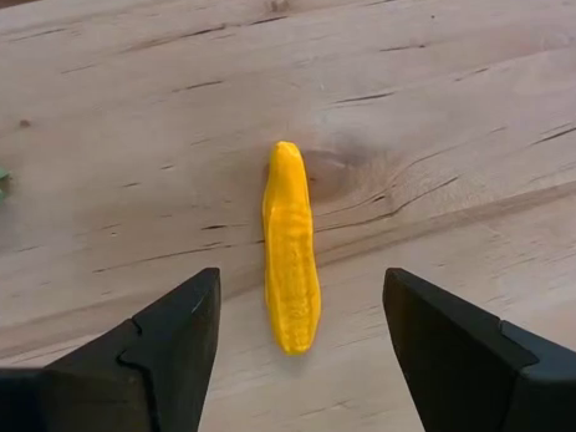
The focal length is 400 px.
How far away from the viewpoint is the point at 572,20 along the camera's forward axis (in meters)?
0.130

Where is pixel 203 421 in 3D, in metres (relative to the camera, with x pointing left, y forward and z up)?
(0.030, 0.138, -0.072)

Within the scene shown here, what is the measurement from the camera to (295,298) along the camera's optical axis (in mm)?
123

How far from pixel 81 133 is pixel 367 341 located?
0.114 meters

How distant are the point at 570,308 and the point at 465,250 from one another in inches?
1.95

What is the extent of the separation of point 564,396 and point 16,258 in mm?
137

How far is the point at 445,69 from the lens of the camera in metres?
0.127

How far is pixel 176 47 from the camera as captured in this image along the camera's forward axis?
0.378 feet

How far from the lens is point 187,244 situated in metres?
0.126

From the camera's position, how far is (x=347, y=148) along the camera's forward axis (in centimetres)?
12.8

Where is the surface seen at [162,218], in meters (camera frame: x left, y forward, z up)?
(0.039, 0.123, -0.001)

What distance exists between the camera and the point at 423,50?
12.5cm

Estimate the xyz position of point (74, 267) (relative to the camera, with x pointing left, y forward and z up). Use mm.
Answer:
(67, 122, -16)

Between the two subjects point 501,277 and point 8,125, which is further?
point 501,277

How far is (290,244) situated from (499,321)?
0.059 m

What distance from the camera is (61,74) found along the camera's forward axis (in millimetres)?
112

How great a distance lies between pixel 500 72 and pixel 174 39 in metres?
0.102

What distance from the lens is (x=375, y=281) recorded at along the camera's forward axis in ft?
0.451

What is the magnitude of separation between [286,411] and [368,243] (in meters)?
0.067

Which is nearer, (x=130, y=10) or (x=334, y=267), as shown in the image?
(x=130, y=10)
